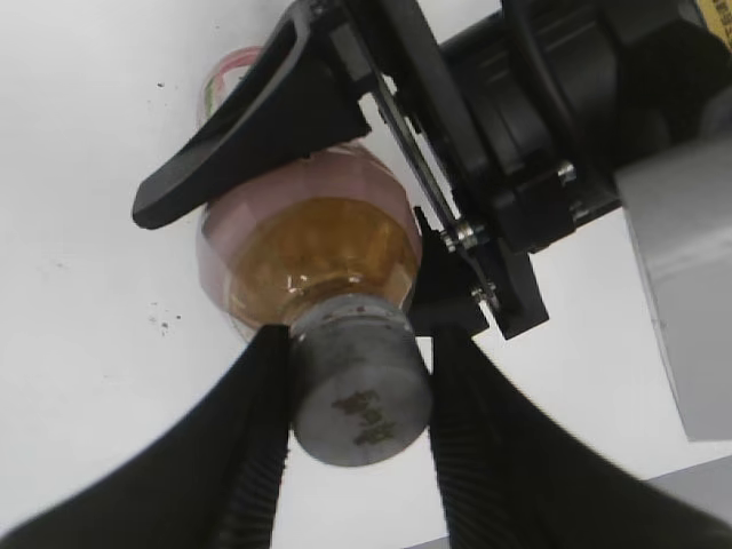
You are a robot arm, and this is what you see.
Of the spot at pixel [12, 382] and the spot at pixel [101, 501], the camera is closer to the spot at pixel [101, 501].
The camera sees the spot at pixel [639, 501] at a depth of 63 millimeters.
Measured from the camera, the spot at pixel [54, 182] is 284 millimeters away.
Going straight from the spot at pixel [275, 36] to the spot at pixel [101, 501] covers 124 millimeters.
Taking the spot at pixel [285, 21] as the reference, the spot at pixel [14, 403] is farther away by 186 millimeters.
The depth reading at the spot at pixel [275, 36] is 153 millimeters.
